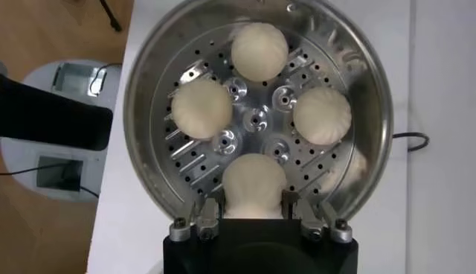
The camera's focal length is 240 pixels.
10 centimeters wide hole, the others at x=202, y=108 pass or not
Options: No | Yes
Yes
